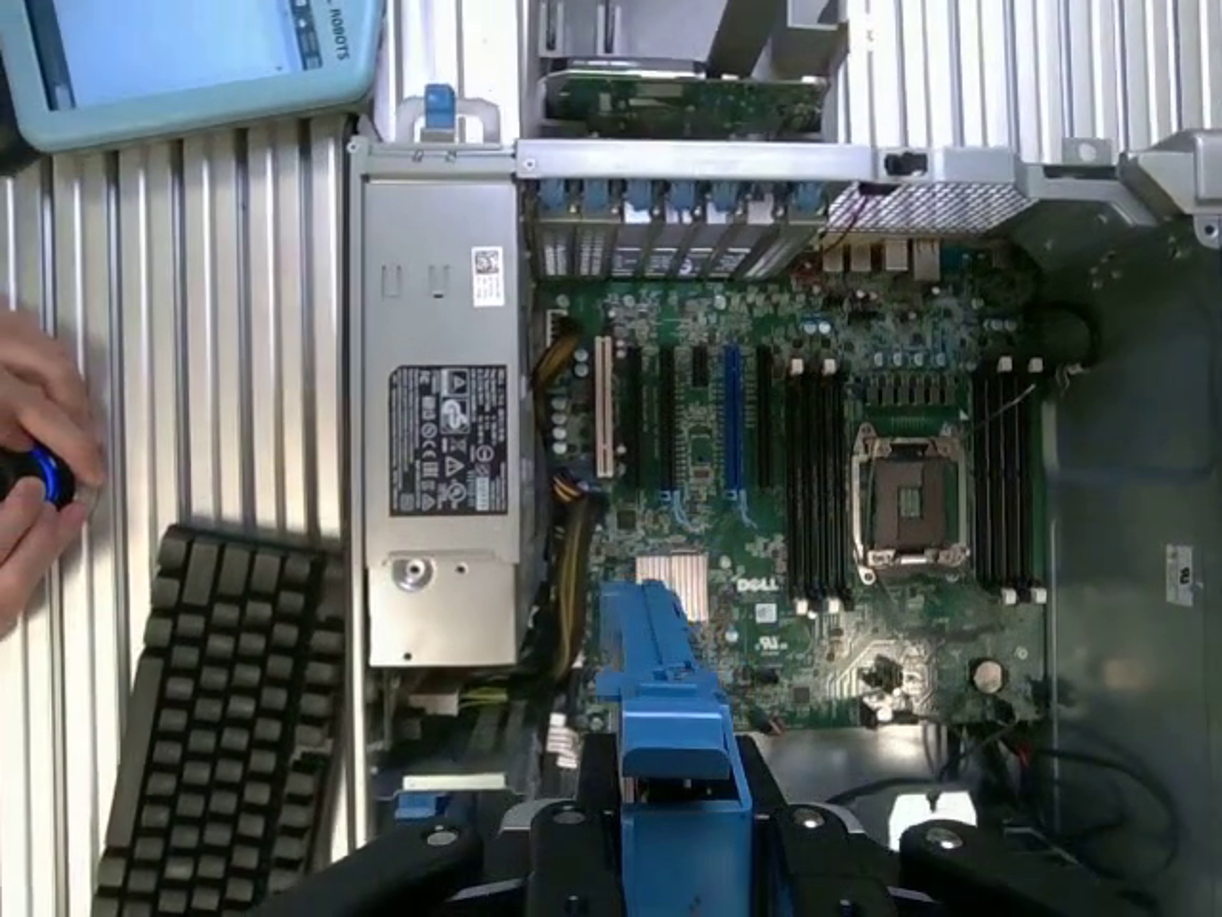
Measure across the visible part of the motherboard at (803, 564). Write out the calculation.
True span ~ 28.9 cm
Edges: (791, 276), (810, 727)
Span in the image = sqrt((810 - 791)**2 + (727 - 276)**2) = 451 px
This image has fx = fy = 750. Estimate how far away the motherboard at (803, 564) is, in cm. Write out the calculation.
Distance = focal length * true span / span in the image = 750 * 28.9 / 451 = 48.1 cm
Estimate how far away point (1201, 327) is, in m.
0.359
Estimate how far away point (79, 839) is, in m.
0.473
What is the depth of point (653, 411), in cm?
47.6
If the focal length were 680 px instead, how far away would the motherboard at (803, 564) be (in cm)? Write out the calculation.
Distance = focal length * true span / span in the image = 680 * 28.9 / 451 = 43.6 cm
